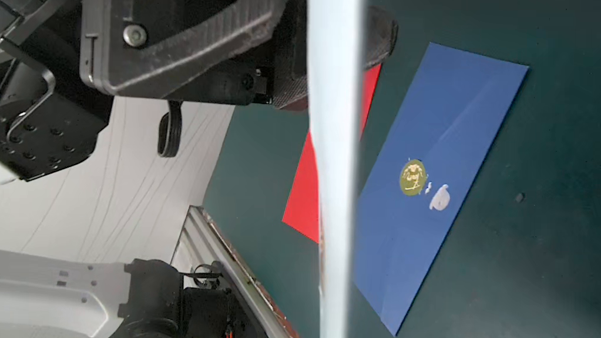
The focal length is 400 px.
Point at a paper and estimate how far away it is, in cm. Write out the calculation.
Position in the image: (461, 93)
Edges: (365, 296), (479, 55)
Size in pixels = √((479 - 365)² + (296 - 55)²) = 267 px
Physical size ≈ 21.3 cm
Distance = focal length · physical size / size in pixels = 400 · 21.3 / 267 = 31.9 cm
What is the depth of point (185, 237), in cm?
75.5
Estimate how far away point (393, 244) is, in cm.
33.8
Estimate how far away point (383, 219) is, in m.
0.355
